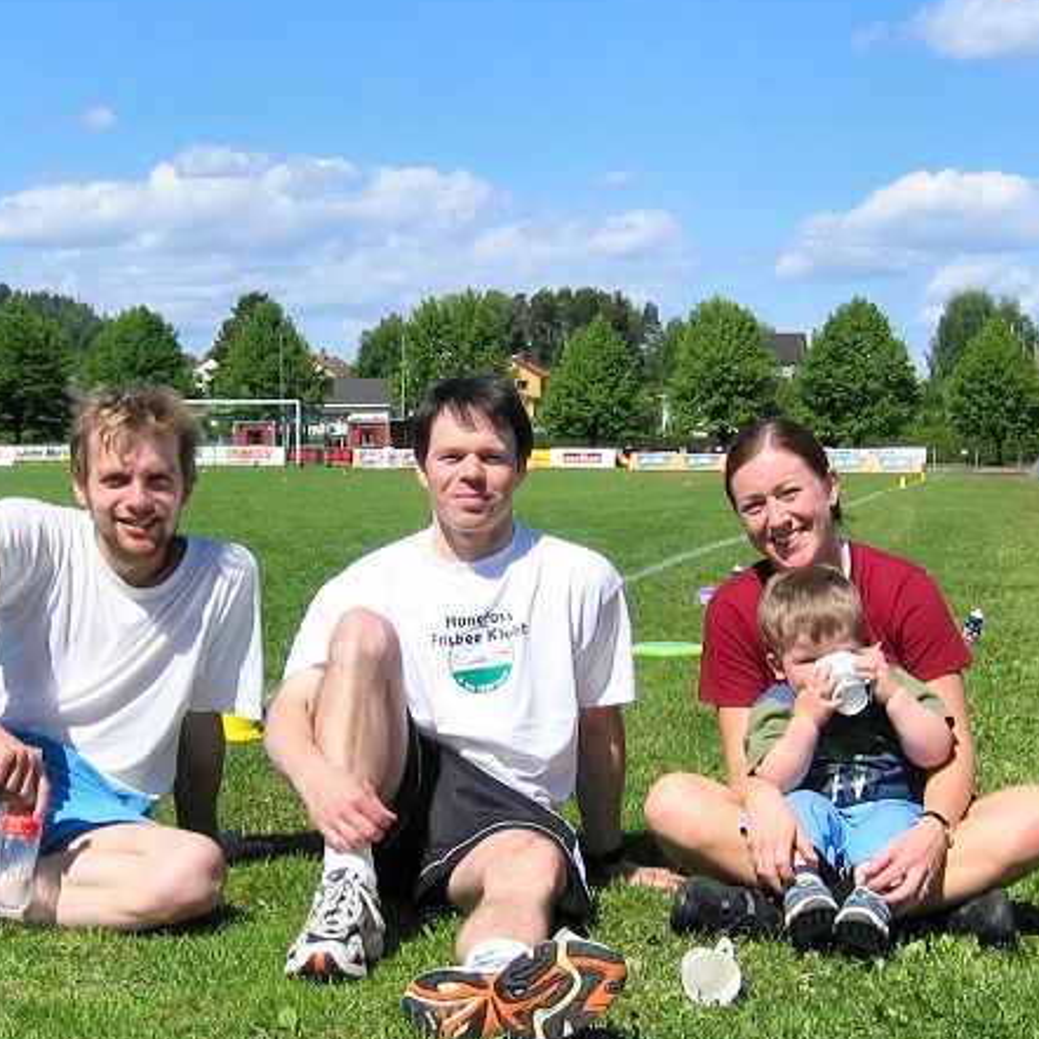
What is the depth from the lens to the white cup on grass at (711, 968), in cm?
399.0
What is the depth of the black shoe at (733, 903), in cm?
455.1
